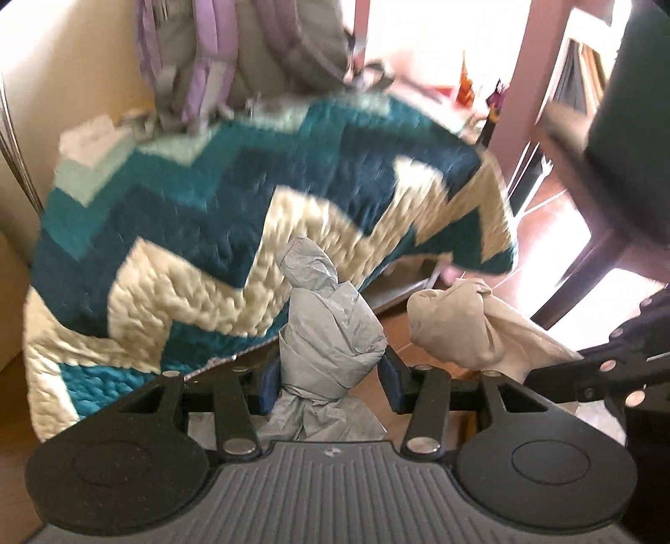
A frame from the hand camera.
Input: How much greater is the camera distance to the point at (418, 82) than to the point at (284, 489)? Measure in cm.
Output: 75.4 cm
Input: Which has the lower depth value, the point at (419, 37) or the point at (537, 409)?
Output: the point at (537, 409)
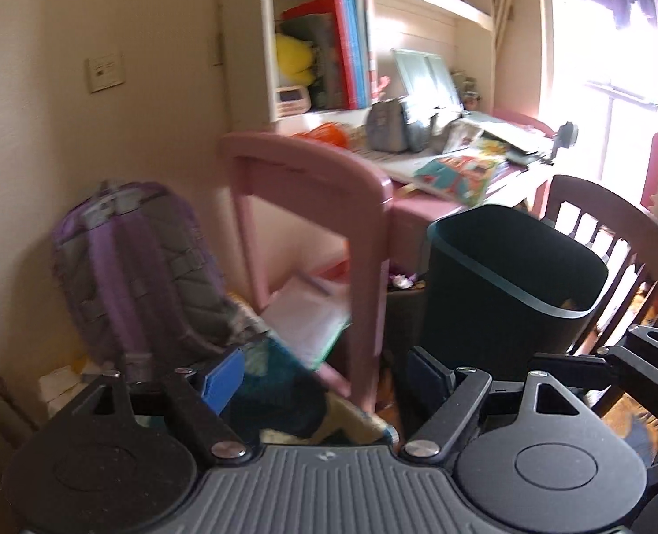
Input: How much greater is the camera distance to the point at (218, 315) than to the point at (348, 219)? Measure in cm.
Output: 17.5 cm
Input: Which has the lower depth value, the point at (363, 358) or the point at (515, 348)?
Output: the point at (515, 348)
